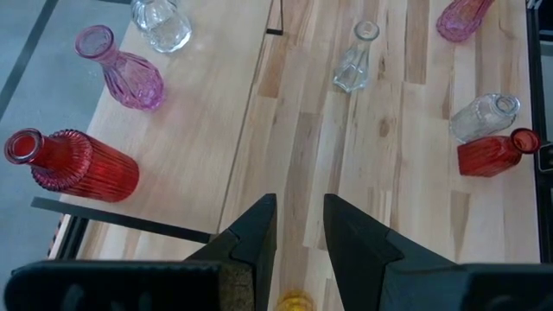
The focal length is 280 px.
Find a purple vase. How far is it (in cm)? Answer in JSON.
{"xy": [131, 74], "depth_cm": 30.3}
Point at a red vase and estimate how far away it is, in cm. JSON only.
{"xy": [79, 168], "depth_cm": 25.0}
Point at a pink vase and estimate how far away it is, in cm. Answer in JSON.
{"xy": [460, 21], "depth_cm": 50.5}
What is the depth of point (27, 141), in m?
0.22
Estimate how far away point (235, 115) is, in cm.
35.4
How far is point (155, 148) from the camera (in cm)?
34.6
